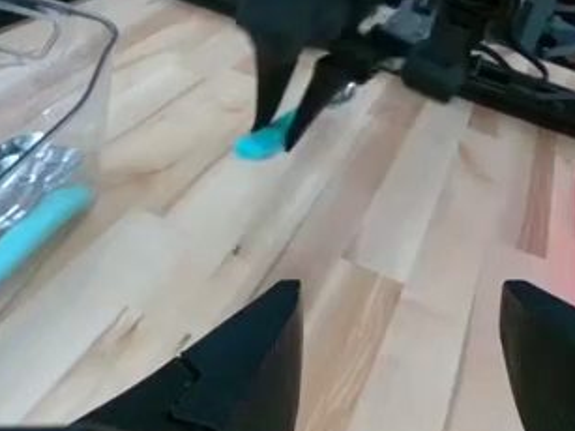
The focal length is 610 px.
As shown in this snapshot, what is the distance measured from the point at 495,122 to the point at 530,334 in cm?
52.1

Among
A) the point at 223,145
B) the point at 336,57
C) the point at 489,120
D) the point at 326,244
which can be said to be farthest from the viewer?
the point at 489,120

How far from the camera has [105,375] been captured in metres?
0.297

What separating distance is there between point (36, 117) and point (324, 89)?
0.221 metres

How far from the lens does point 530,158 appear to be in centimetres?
52.9

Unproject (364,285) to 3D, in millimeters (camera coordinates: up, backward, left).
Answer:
(-43, -371, -48)

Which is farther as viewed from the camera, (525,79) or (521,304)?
(525,79)

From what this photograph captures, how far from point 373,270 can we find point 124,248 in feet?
0.494

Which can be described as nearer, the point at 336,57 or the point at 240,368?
the point at 240,368

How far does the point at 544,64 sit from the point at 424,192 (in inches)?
13.97

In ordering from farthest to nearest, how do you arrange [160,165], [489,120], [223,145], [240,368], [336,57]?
1. [489,120]
2. [223,145]
3. [160,165]
4. [336,57]
5. [240,368]

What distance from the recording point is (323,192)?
1.433ft

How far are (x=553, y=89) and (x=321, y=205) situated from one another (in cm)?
34.0

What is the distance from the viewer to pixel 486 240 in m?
0.424

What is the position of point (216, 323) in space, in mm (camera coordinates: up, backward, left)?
(-57, -330, 37)

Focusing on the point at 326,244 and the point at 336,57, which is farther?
the point at 326,244

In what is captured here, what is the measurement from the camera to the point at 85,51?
536 mm

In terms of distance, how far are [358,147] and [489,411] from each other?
24.7cm

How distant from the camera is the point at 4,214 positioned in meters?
0.364

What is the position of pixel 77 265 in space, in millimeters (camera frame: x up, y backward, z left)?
(-27, -348, 115)

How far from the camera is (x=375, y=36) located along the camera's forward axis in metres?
0.353

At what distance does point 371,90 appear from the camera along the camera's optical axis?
57.8cm

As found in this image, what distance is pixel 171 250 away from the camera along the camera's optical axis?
36.9cm
